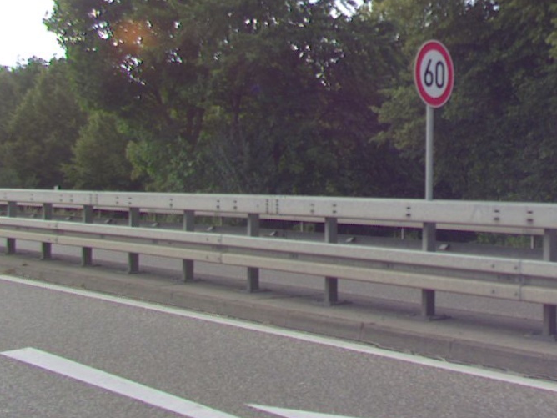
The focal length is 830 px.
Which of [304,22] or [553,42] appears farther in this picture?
[304,22]

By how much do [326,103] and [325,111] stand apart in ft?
0.87

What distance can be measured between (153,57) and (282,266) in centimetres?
2146

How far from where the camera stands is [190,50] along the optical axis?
28144 millimetres

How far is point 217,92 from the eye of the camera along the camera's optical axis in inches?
1115

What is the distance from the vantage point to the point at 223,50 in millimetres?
25140

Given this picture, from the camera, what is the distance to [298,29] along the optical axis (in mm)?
28701

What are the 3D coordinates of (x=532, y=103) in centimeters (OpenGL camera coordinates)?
(747, 299, -2367)

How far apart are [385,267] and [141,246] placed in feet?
13.8

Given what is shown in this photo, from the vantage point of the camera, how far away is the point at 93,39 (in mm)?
31065

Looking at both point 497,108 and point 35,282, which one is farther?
point 497,108

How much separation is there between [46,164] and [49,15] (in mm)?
35141

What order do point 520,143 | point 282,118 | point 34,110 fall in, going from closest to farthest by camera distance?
point 520,143 < point 282,118 < point 34,110

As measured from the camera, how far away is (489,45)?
2082cm

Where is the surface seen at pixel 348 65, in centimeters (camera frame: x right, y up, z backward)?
(247, 485, -2892)

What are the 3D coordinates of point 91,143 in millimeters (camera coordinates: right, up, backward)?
(-12643, 4562, -61183)

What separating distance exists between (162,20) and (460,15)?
11.9 m

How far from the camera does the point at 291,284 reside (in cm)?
1215

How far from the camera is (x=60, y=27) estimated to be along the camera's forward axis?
32.5 m

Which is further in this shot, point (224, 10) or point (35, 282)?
point (224, 10)

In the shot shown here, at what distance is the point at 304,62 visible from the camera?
33544 millimetres

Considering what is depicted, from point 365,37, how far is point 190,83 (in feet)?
20.5

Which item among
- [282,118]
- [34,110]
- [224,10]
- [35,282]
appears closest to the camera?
[35,282]
